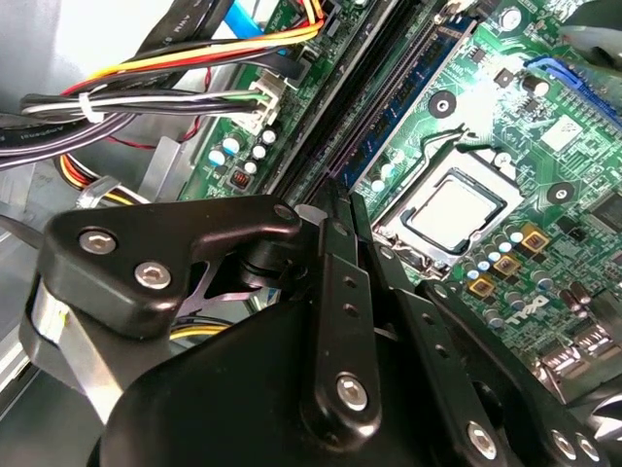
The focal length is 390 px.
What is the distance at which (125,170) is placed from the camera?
211mm

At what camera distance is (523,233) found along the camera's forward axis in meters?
0.192

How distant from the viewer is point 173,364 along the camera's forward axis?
0.064m

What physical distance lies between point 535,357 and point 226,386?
0.245 m

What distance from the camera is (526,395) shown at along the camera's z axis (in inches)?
3.56

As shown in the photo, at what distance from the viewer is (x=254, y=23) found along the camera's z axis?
0.404 ft

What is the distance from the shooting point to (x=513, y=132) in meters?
0.170

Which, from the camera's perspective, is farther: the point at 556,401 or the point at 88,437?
the point at 88,437

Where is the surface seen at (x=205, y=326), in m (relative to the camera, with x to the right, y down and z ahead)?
(-0.055, 0.051, 0.205)

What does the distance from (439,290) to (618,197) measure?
0.407 ft

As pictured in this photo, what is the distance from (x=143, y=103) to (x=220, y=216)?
53mm

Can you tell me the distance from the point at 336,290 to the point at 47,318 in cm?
6.0

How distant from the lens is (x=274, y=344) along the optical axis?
0.076m

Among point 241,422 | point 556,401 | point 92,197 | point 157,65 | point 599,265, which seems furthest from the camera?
point 599,265

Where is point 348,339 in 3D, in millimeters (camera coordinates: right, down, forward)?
(8, 22, 76)

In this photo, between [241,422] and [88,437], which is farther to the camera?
[88,437]

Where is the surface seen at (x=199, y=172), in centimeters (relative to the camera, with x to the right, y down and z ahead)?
(-5.6, -2.9, 19.5)

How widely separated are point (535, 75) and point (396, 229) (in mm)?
89

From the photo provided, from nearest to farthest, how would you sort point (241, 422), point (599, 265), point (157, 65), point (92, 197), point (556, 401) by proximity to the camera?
point (241, 422)
point (556, 401)
point (157, 65)
point (92, 197)
point (599, 265)

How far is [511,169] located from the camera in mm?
178

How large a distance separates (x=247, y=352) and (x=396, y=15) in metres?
0.134

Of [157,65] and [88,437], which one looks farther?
[88,437]

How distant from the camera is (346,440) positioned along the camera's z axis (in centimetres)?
6.0
